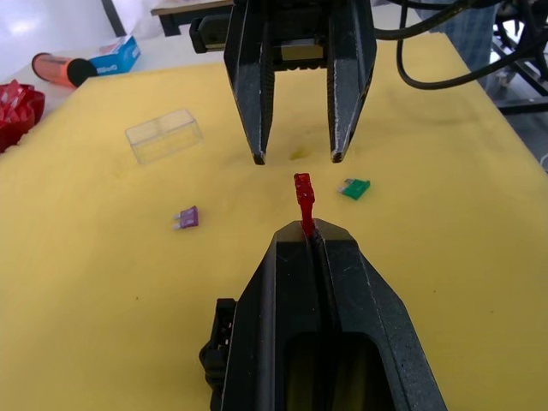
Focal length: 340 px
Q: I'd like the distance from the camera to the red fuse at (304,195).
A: 96 mm.
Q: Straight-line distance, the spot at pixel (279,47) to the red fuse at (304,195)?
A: 66 mm.
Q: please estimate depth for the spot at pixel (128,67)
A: 590 mm.
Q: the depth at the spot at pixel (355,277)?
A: 66 mm.
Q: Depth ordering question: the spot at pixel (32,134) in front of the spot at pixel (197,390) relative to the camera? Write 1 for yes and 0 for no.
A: 0
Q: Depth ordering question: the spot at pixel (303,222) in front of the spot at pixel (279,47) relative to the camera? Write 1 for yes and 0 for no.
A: 1
